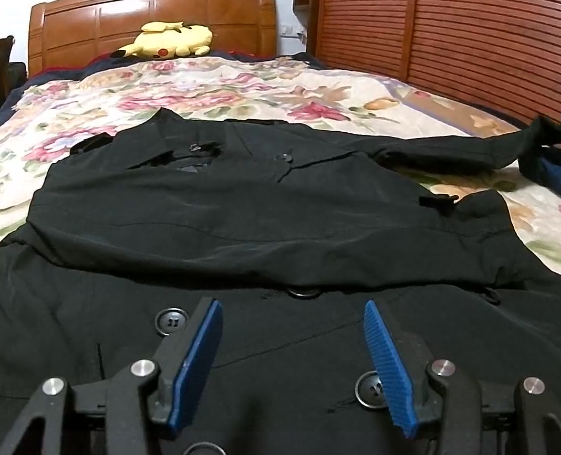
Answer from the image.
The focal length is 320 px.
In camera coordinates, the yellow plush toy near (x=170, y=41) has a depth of 1323 millimetres.
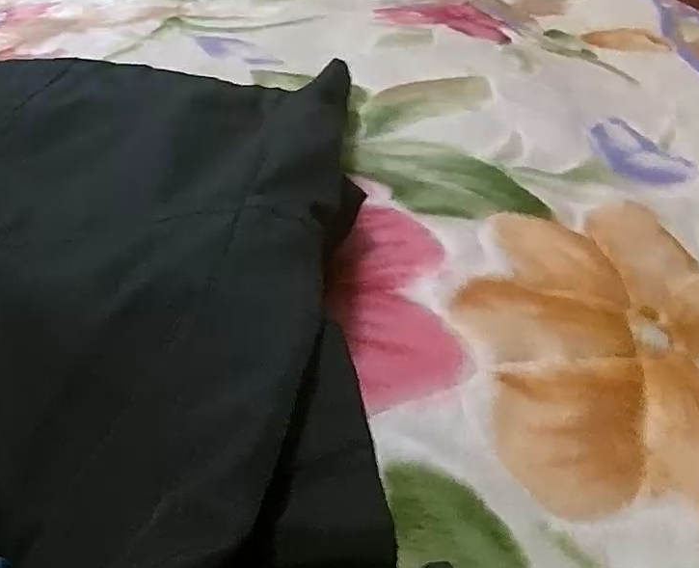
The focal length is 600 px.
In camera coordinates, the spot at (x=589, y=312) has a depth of 191 millimetres.
